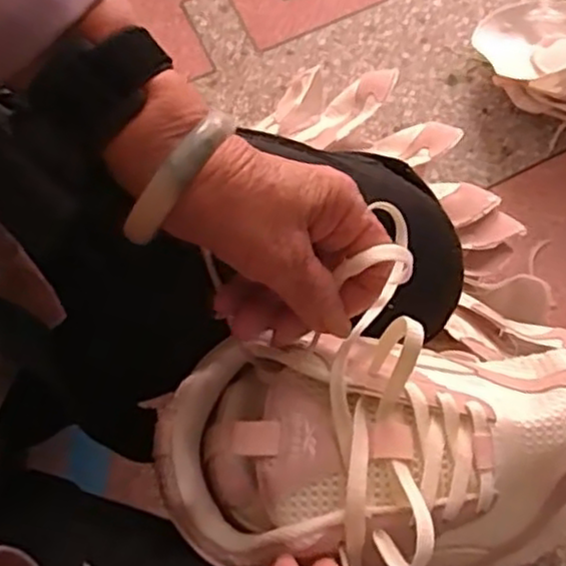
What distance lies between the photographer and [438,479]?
0.329 metres

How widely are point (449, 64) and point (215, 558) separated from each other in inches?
26.24

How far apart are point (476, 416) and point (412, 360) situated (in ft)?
0.141

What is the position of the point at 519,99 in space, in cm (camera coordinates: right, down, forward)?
(27.2, -21.1, 76.7)

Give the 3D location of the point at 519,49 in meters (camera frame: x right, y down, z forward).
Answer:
(0.279, -0.275, 0.783)

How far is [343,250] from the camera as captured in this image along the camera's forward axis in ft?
1.071

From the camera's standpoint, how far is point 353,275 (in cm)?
32.8

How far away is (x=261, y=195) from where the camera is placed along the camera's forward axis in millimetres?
289

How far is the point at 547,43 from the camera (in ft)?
2.563

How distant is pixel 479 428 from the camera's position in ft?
1.104

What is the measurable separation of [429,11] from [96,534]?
739 mm

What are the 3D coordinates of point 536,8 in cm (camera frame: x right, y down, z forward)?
(30.7, -33.2, 79.7)

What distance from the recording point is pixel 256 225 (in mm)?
288

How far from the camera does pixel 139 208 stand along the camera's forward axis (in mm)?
293

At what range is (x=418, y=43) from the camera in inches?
33.23
